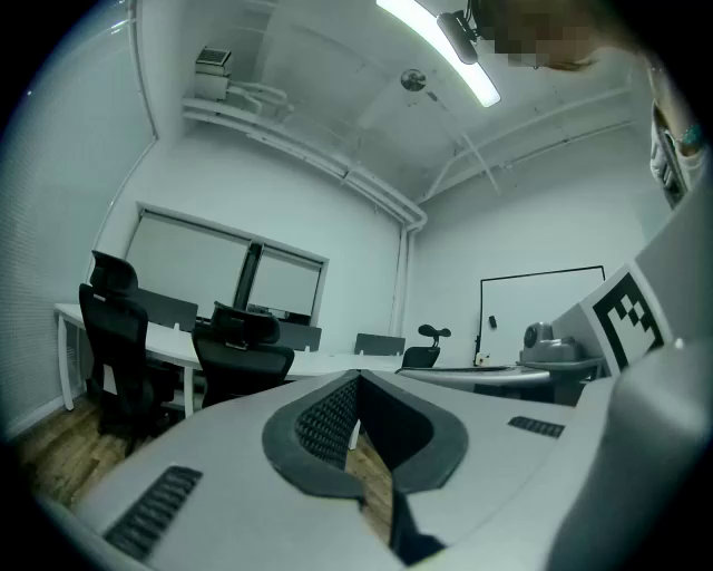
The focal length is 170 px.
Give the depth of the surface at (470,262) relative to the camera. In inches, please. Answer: I'd say 71.3 in.
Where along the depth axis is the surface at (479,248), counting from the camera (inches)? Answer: It's roughly 68.9 in from the lens.
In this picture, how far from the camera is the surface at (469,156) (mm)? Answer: 1722 mm from the camera.
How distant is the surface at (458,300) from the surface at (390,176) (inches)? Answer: Looks like 82.8 in.
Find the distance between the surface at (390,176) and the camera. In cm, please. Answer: About 237.2 cm.
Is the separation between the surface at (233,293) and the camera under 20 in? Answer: No
